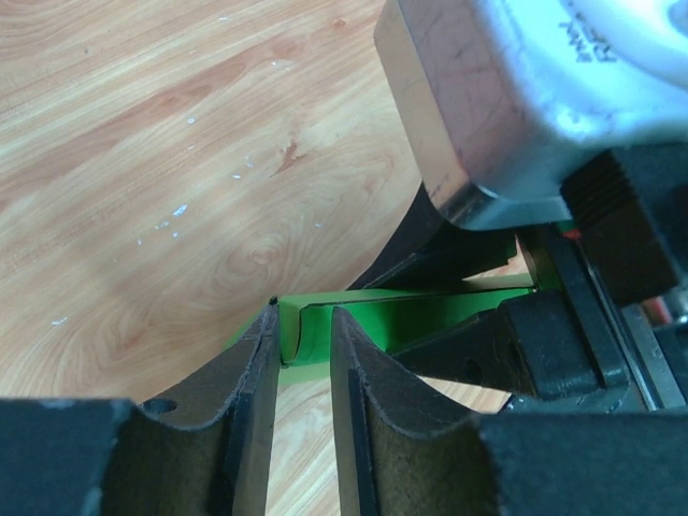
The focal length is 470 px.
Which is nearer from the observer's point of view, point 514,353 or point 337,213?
point 514,353

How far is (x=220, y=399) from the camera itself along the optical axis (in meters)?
0.075

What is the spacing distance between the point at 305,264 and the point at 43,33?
0.185m

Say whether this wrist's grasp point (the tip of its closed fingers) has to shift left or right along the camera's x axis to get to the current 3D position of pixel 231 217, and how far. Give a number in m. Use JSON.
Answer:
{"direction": "left", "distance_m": 0.049}

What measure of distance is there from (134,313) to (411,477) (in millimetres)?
203

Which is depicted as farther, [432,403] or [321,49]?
[321,49]

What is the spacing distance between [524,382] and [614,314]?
0.077 ft

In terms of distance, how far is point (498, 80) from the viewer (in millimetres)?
52

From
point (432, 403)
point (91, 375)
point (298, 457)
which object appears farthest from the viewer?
point (298, 457)

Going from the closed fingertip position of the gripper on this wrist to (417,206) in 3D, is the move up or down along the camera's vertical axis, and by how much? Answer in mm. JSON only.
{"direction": "up", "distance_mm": 36}

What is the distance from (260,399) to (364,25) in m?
0.313

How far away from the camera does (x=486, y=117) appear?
54 mm

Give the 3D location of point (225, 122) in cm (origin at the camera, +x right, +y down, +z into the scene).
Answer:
(-6.9, -7.8, 26.3)

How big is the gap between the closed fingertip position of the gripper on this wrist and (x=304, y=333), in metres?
0.008

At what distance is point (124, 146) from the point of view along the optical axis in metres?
0.235

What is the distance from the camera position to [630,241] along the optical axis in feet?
0.167

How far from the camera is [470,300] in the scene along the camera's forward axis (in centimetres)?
18.4

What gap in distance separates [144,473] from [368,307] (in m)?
0.138

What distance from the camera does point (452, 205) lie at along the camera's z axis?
6.4 cm

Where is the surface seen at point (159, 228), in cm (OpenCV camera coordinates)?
(-9.5, -1.5, 23.3)

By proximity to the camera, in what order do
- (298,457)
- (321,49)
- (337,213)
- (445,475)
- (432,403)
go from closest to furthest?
1. (445,475)
2. (432,403)
3. (298,457)
4. (337,213)
5. (321,49)

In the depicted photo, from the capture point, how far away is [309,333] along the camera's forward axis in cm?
15.5

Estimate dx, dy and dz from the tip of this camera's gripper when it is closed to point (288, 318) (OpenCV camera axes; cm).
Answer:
(-0.6, 0.2, 0.8)

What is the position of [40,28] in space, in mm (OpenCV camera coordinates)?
(-159, -121, 231)

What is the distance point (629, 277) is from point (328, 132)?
256mm

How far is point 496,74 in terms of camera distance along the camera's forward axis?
5.2cm

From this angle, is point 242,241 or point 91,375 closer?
point 91,375
